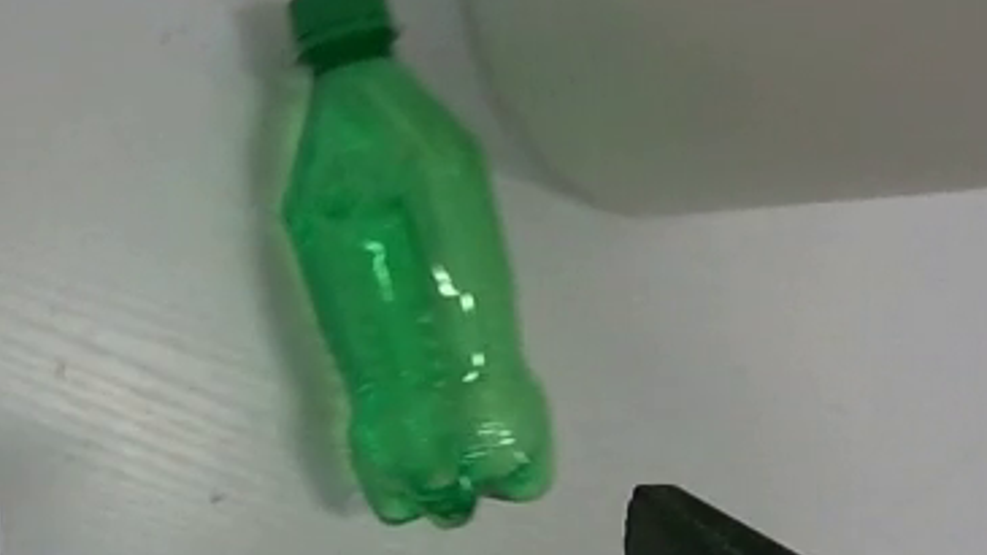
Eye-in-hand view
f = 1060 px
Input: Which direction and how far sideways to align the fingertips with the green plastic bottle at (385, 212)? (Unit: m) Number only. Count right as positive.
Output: 0.017
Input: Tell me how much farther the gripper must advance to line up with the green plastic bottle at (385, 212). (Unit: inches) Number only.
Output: 5.9
